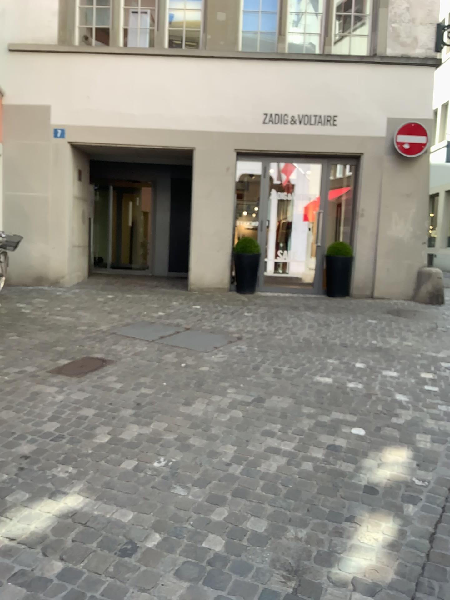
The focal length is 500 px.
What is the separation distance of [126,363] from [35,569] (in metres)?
2.62

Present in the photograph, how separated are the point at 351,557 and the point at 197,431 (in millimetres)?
1327

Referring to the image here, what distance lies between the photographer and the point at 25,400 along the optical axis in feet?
11.7

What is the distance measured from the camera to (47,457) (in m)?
2.78

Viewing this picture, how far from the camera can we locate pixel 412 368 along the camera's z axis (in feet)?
14.8

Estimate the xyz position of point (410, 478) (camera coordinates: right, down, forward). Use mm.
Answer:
(980, 958, 2676)

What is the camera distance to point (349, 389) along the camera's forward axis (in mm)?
3975

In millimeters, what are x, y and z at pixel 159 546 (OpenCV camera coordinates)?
(-275, 1023, 2074)

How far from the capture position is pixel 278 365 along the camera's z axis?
4574 mm

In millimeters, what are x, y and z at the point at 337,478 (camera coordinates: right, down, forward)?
(587, 946, 2645)

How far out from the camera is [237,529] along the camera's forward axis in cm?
219

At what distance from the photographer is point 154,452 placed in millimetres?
2848

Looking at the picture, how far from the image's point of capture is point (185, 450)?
289 centimetres

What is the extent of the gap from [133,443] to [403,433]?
1.69m

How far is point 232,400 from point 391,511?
1522mm

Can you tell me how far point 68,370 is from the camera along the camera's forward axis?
4.23 metres

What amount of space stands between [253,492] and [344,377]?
6.55 ft
